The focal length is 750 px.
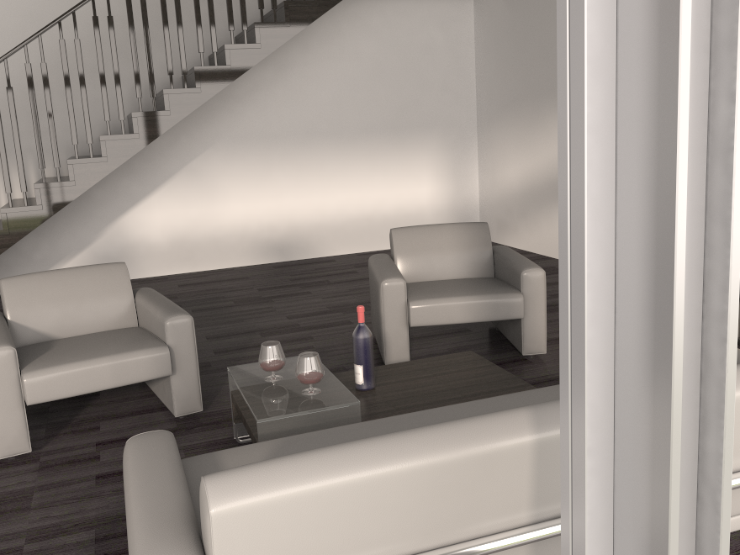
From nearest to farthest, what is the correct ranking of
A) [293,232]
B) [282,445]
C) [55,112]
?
[282,445] → [55,112] → [293,232]

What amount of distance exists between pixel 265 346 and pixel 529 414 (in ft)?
5.22

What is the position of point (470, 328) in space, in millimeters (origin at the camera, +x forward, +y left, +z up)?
(5003, -672, -340)

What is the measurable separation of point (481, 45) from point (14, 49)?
4.65m

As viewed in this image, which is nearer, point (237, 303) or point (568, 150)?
point (568, 150)

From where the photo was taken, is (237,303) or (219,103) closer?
(237,303)

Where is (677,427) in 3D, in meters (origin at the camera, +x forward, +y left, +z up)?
(1.10, -0.45, -0.22)

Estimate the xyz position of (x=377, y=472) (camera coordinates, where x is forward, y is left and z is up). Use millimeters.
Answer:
(1551, -15, -403)

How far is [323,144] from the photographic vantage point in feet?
25.6

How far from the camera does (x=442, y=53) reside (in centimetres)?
807

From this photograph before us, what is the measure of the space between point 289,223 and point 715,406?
270 inches

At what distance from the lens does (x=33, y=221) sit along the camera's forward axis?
607 centimetres

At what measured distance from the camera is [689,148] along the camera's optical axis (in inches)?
42.7

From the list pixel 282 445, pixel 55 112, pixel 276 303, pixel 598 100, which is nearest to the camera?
pixel 598 100

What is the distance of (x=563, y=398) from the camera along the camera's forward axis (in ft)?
4.13

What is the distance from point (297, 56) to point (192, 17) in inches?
42.7

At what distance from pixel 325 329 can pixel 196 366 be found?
163 cm

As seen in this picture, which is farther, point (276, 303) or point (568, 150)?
point (276, 303)

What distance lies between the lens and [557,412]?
1732 mm

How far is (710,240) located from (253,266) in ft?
22.2

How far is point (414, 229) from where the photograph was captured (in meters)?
4.80

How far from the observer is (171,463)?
196 centimetres

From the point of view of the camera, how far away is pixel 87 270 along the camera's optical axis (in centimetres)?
400
